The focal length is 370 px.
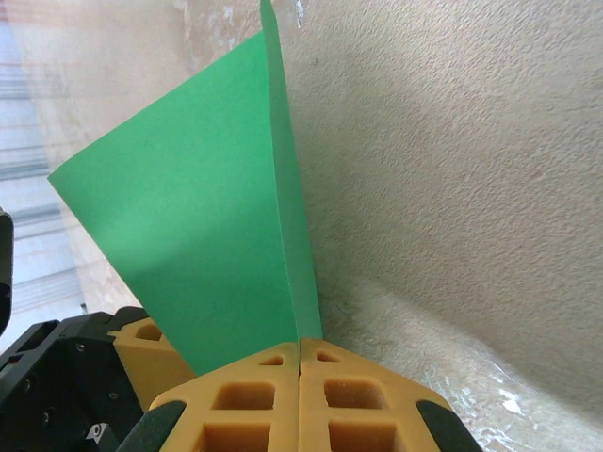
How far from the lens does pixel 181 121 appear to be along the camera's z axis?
98 mm

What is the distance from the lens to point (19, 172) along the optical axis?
0.556 metres

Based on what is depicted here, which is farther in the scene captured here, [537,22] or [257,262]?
[257,262]

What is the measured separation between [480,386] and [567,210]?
5.0 cm

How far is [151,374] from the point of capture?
14.3 cm

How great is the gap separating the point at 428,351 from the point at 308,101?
8.2 centimetres

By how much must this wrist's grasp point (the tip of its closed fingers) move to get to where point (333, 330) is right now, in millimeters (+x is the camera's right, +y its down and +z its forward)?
(11, 5, 40)

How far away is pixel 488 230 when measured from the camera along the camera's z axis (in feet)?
0.271

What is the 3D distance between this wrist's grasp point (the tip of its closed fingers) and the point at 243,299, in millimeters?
25

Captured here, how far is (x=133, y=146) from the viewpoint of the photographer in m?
0.104

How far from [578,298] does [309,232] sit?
0.255ft

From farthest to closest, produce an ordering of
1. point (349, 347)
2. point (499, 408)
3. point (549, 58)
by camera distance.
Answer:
point (349, 347) > point (499, 408) > point (549, 58)

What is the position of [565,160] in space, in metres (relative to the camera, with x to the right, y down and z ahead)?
(0.050, -0.012, 0.069)

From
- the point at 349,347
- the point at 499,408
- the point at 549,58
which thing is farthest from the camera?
the point at 349,347

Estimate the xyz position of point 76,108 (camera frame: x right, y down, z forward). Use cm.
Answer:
(-20.3, -10.5, 33.5)

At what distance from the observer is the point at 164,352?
0.457 ft

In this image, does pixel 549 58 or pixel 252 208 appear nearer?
pixel 549 58

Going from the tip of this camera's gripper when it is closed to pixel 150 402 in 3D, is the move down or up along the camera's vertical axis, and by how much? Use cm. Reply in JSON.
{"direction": "down", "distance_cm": 3.8}

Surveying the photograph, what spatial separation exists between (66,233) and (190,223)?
0.607 meters

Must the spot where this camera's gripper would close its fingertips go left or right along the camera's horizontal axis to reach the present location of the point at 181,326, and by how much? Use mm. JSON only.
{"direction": "left", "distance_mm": 39}

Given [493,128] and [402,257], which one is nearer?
[493,128]

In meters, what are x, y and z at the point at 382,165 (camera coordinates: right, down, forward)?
(0.023, -0.016, 0.100)

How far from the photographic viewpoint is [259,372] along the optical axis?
0.074 m

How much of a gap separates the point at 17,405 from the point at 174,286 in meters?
0.063

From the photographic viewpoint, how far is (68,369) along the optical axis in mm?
141

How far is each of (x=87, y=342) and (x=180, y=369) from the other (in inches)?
1.45

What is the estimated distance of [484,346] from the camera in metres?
0.090
